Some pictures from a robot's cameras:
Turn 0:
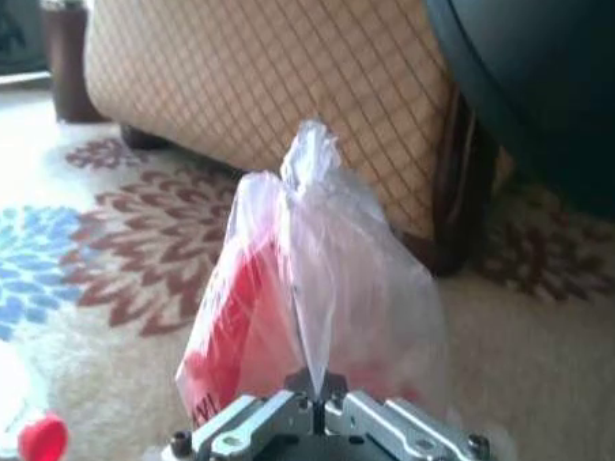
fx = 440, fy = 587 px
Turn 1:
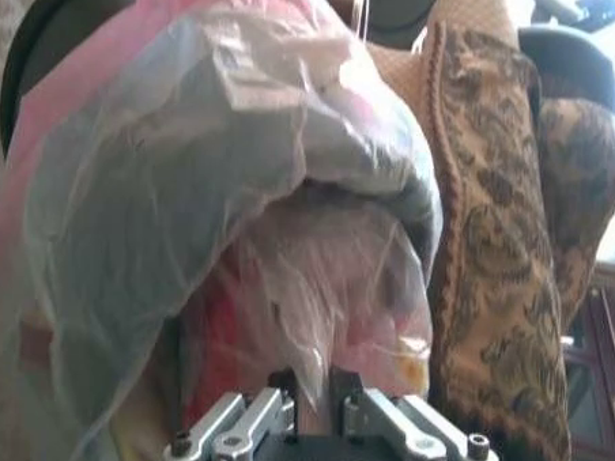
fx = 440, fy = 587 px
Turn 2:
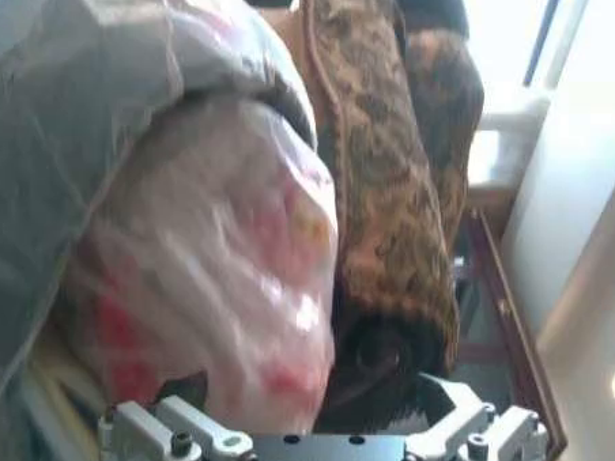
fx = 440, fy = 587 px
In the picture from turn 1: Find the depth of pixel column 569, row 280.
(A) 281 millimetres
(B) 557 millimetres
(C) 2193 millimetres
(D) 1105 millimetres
D
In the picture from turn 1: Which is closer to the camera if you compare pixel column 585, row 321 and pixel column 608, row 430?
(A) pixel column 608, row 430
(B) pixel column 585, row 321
A
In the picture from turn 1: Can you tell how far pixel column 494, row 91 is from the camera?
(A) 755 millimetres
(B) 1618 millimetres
A
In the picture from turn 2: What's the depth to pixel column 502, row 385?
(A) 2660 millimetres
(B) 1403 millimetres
A
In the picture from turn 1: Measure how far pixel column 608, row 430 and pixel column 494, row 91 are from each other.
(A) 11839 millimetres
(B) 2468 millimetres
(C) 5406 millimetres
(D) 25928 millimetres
B
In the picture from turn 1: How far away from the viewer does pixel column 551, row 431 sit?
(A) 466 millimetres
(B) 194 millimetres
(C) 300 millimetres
A
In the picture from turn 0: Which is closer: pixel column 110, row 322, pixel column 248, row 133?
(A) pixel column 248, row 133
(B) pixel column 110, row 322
B
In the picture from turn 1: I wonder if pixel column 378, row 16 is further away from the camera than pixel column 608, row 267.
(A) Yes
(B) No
B
